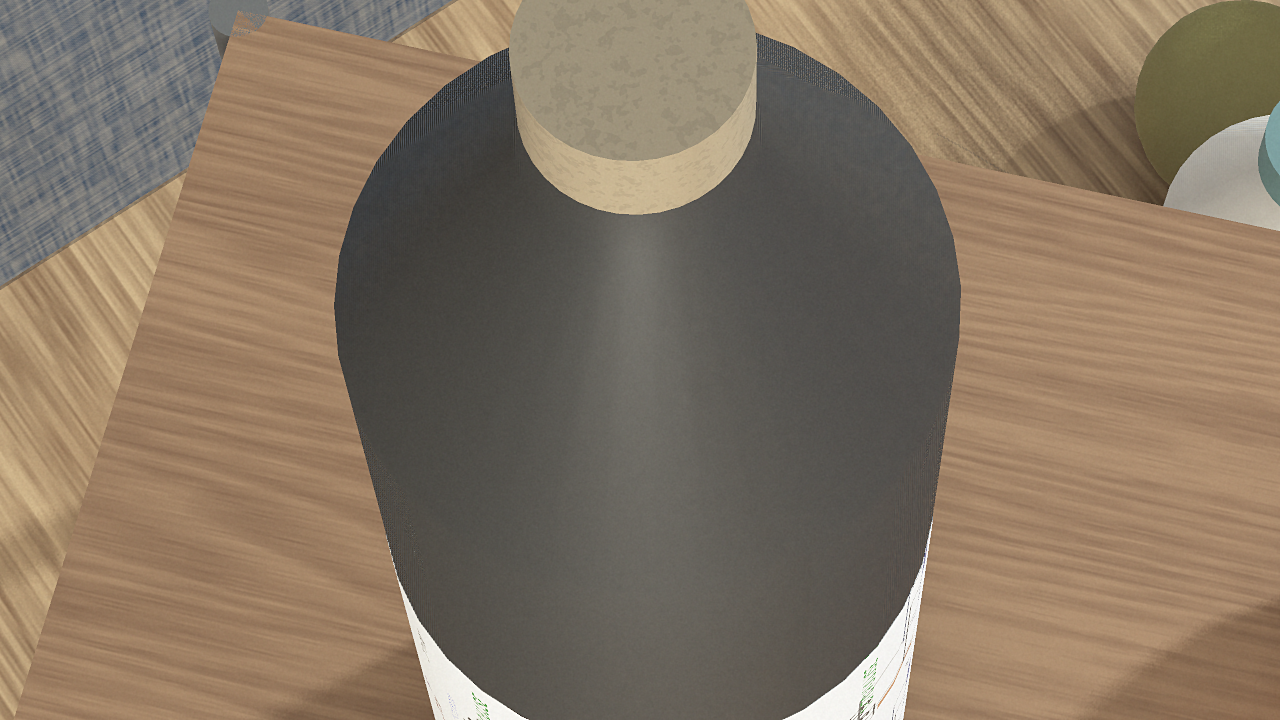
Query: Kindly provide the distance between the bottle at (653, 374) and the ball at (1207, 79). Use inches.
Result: 21.6
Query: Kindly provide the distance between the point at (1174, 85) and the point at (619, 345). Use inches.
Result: 21.8
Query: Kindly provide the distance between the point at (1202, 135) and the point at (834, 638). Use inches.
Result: 18.7
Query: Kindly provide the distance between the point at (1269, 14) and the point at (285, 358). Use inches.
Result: 13.9
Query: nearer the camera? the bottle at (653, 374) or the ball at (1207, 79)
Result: bottle
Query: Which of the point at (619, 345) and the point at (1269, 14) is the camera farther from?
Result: point at (1269, 14)
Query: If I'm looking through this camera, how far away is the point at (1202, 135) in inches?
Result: 39.7
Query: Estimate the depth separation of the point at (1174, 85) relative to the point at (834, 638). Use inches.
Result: 17.8
